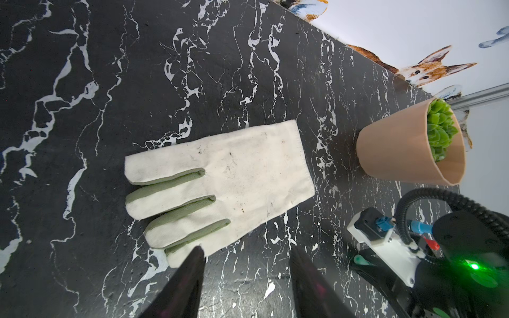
gripper to the potted plant: go left or go right?
Answer: right
Does the white glove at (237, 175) appear on the left or right relative to the tool tip?
Answer: left
What's the lateral misalignment of the green succulent relative to the jaws? Answer in centimeters. No need to be exact.
Answer: right by 30 cm
Along the direction of approach, how far does the green succulent lie ahead of the tips? Answer in centimeters. No need to be exact.
Answer: 20 cm
